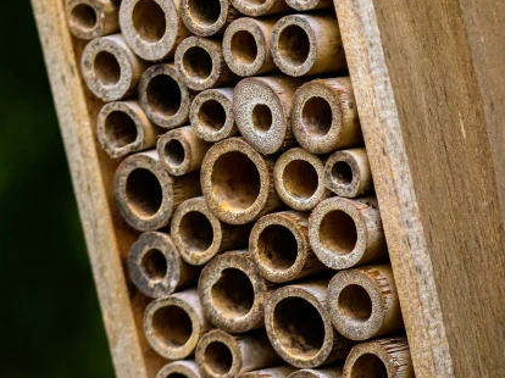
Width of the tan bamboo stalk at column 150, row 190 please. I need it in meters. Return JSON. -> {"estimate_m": 0.017}
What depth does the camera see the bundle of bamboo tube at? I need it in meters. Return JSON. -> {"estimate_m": 0.380}
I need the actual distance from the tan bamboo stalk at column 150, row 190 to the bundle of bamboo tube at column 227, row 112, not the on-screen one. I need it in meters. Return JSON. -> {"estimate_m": 0.036}
